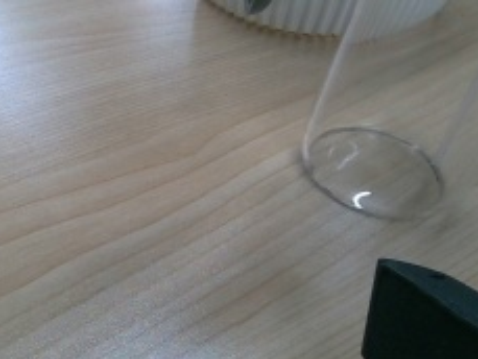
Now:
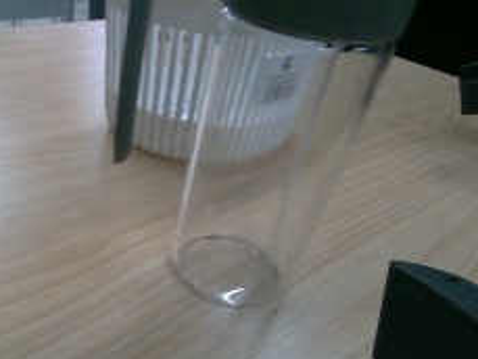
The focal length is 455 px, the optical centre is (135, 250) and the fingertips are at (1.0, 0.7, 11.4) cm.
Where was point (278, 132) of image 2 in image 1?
out of view
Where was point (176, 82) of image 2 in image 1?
out of view
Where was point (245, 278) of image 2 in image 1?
[399, 182]
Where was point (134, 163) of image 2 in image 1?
[237, 39]
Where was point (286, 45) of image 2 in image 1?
out of view
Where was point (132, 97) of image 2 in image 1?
out of view
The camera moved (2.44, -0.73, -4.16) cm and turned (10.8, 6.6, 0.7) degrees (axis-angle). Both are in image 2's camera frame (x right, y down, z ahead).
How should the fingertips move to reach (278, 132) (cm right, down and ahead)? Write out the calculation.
Same point in image 1: out of view, so can't triangulate
Depth ~ 15.1 cm
Right of the camera = (x - centre x) * depth / focal length = (278 - 135) * 15.1 / 455 = 4.7 cm
Down from the camera = (y - centre y) * depth / focal length = (132 - 250) * 15.1 / 455 = -3.9 cm
Offset = (right, down, depth) - fingertips = (4.7, -3.9, 15.1) - (1.0, 0.7, 11.4) = (3.7, -4.6, 3.7) cm
Would the fingertips close on that exact spot? no
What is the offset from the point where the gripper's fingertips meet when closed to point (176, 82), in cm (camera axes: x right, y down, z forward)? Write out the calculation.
Same point in image 1: out of view, so can't triangulate
Depth ~ 26.9 cm
Right of the camera = (x - centre x) * depth / focal length = (176 - 135) * 26.9 / 455 = 2.4 cm
Down from the camera = (y - centre y) * depth / focal length = (82 - 250) * 26.9 / 455 = -9.9 cm
Offset = (right, down, depth) - fingertips = (2.4, -9.9, 26.9) - (1.0, 0.7, 11.4) = (1.4, -10.6, 15.5) cm
Would the fingertips close on that exact spot? no
